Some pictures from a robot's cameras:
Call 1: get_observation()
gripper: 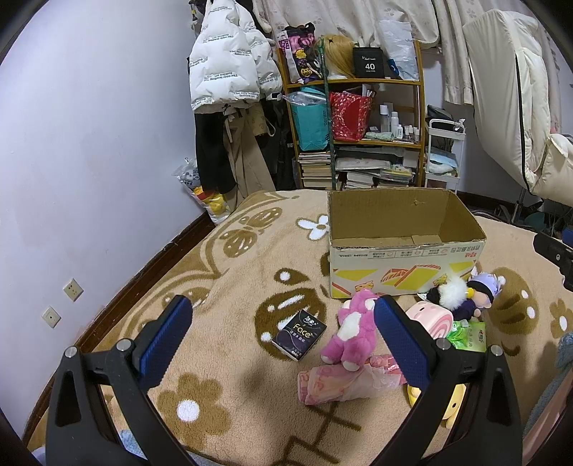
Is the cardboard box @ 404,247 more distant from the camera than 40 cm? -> no
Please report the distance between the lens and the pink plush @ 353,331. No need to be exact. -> roughly 25 cm
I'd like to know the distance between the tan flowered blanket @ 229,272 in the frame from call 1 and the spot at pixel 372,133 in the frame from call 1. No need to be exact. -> roughly 100 cm
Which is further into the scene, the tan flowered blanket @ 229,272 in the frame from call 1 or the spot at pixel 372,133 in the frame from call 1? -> the spot at pixel 372,133 in the frame from call 1
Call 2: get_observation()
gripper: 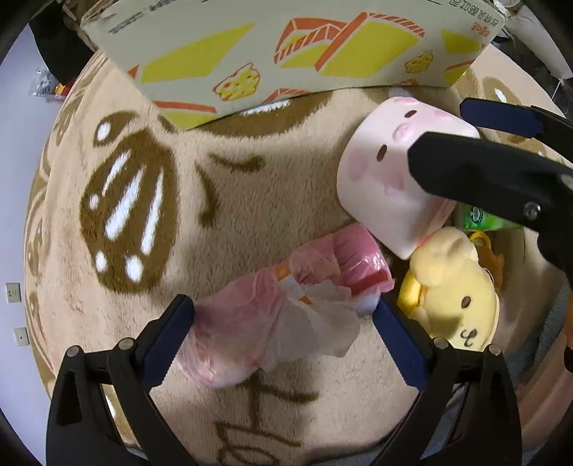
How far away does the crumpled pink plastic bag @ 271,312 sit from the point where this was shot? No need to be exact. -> roughly 10 cm
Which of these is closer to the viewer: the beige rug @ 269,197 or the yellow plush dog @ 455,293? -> the yellow plush dog
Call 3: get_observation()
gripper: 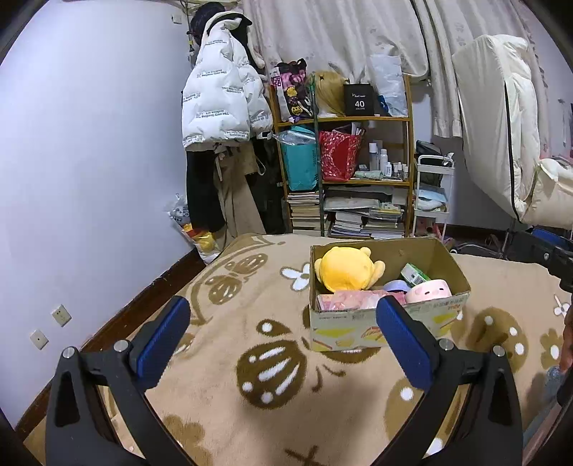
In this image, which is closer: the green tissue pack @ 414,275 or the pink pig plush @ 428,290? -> the pink pig plush
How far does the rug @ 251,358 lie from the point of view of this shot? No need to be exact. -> roughly 31 cm
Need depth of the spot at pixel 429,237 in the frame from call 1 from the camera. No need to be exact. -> roughly 38 cm
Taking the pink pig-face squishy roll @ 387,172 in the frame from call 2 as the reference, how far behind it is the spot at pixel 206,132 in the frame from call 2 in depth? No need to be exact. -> roughly 5 cm
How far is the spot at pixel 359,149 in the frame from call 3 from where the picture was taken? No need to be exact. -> roughly 103 cm
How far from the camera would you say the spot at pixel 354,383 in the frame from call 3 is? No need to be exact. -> roughly 25 cm
